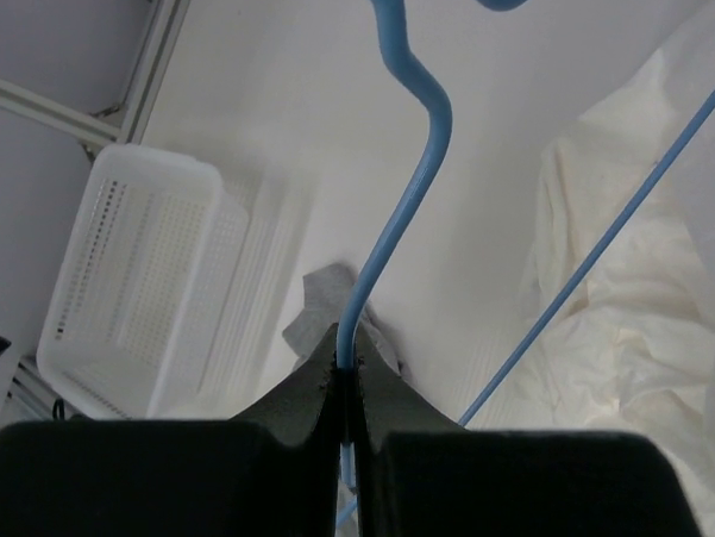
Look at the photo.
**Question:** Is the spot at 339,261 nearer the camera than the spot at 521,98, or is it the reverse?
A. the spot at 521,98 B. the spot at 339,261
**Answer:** A. the spot at 521,98

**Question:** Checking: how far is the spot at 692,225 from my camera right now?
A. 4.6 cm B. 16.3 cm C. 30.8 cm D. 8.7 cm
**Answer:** C. 30.8 cm

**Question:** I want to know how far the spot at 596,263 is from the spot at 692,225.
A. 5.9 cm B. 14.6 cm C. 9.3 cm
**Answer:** C. 9.3 cm

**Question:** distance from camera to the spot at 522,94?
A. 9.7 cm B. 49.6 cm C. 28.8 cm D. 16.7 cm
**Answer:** B. 49.6 cm

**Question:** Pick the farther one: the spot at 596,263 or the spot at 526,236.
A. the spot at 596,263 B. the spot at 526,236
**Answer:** B. the spot at 526,236

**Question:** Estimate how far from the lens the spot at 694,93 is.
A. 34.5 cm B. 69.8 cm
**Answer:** A. 34.5 cm

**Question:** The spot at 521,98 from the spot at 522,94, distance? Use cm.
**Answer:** 0.4 cm.

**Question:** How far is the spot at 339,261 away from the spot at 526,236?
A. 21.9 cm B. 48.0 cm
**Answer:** A. 21.9 cm

